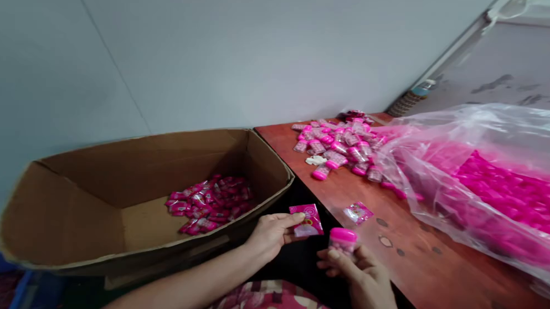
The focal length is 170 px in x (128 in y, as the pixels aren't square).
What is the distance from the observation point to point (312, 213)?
0.32 m

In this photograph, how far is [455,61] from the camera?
77.0cm

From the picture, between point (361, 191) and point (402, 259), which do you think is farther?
point (361, 191)

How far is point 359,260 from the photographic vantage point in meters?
0.26

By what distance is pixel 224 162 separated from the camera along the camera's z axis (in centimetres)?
75.5

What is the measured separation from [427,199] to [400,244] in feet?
0.59

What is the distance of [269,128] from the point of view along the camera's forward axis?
64.2cm

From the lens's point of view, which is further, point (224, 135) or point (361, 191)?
point (224, 135)

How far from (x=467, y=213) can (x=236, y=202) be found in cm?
71.4

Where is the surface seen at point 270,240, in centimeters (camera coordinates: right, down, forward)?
(-0.8, 17.8, 26.6)

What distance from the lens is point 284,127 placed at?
667mm

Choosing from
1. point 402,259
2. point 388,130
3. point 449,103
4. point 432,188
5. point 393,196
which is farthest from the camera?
point 449,103

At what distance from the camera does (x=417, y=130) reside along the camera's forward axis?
538mm

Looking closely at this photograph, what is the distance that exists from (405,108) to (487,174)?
22.83 inches

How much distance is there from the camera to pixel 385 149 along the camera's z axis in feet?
1.67

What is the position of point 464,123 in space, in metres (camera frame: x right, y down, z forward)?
(0.481, -0.104, 0.445)

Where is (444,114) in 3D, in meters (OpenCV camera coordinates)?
(0.500, -0.158, 0.517)

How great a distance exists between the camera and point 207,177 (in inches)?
31.34

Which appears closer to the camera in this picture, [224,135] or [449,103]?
[224,135]

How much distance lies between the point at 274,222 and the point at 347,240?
4.71 inches

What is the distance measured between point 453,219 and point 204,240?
69.1 cm

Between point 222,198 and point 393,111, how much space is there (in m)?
1.07

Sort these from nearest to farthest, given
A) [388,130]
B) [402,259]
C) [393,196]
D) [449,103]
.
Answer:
[402,259]
[393,196]
[388,130]
[449,103]
